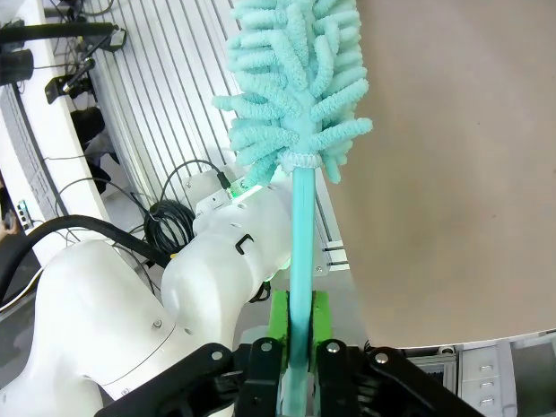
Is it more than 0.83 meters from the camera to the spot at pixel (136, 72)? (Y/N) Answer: N
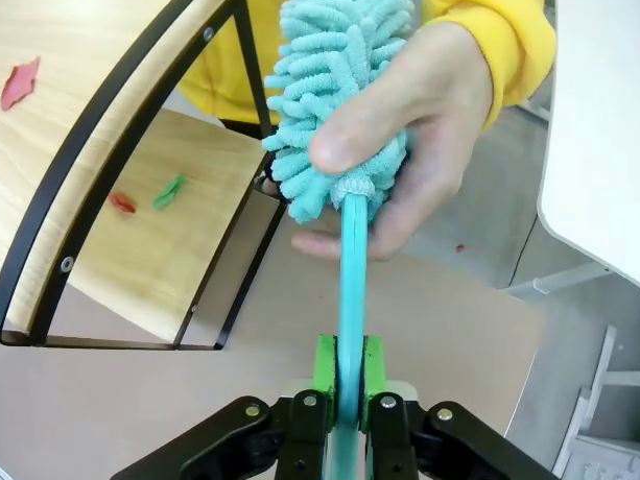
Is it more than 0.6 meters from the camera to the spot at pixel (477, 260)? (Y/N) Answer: Y
